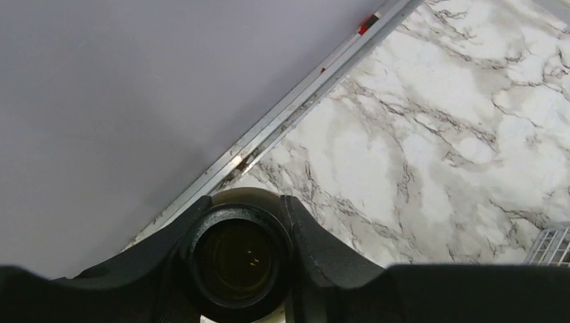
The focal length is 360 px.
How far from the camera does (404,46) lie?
422 mm

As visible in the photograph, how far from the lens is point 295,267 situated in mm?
102

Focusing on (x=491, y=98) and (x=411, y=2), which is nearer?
(x=491, y=98)

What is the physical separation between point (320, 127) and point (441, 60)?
158mm

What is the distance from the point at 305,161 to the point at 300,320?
11.75 inches

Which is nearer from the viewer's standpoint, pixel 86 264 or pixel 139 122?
pixel 139 122

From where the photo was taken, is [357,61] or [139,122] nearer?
[139,122]

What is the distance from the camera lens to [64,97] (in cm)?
19.0

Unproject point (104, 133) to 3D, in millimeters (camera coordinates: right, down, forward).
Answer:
(-122, -19, 237)

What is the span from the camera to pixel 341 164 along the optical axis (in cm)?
39.1

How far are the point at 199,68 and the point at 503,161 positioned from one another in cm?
32.2

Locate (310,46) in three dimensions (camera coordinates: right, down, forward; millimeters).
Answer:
(27, -126, 395)

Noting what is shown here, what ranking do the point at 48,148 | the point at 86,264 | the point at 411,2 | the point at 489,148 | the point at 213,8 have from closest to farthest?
the point at 48,148 < the point at 213,8 < the point at 86,264 < the point at 489,148 < the point at 411,2

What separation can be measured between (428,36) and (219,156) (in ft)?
0.916

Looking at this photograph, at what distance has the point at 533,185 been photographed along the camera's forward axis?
0.379m

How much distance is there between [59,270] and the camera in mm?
328

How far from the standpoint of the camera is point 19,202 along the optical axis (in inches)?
8.67

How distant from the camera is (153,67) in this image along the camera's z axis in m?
0.228

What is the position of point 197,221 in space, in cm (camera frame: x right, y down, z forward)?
(-2.6, 1.8, 10.4)

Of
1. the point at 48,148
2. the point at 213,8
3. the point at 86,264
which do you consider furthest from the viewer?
the point at 86,264

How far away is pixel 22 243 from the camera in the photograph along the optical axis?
0.253 meters

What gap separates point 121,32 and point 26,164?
0.319ft

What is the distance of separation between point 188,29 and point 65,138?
102 mm
